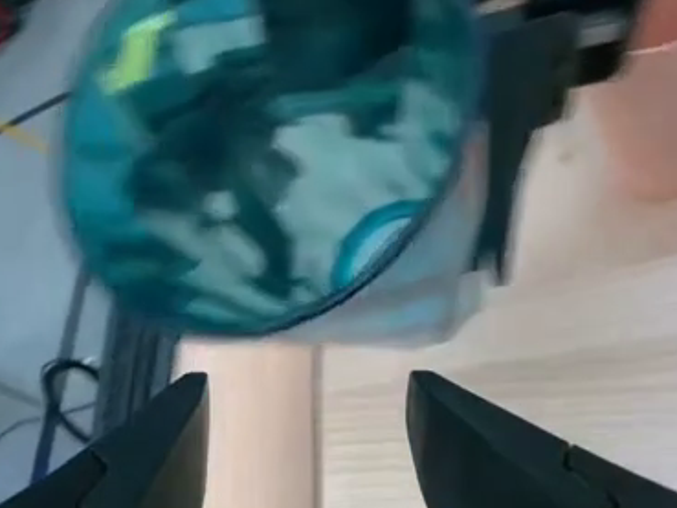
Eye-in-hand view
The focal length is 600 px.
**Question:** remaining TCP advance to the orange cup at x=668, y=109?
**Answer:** 223 millimeters

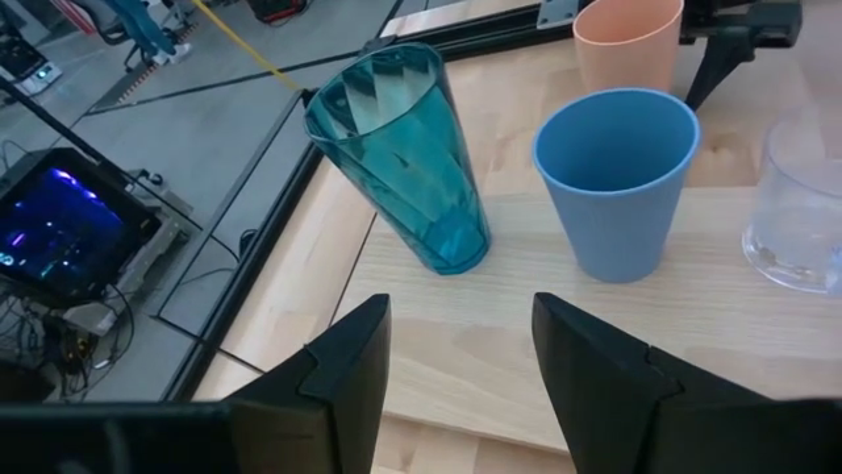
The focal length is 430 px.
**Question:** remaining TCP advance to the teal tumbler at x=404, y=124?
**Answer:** 134 millimeters

